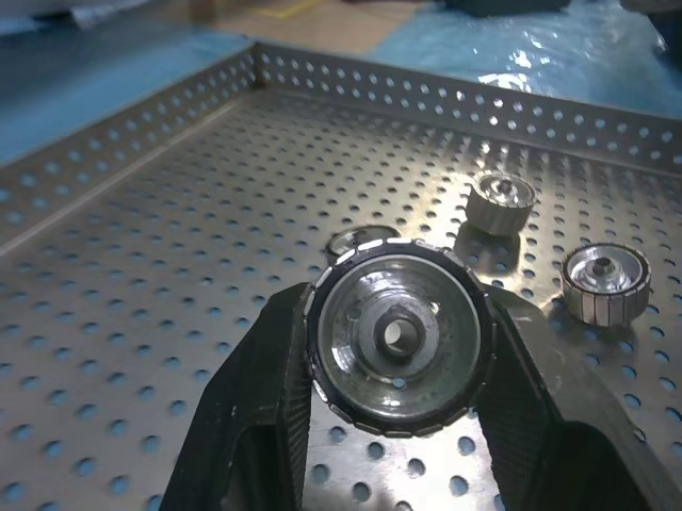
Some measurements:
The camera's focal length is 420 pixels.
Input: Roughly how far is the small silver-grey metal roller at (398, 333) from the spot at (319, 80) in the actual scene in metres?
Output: 0.358
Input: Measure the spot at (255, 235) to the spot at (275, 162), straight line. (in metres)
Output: 0.085
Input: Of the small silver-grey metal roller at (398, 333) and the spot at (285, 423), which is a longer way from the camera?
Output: small silver-grey metal roller at (398, 333)
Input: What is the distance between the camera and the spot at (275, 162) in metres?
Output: 0.309
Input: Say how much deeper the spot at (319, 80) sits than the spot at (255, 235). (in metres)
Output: 0.147
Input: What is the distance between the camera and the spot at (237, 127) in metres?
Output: 0.349
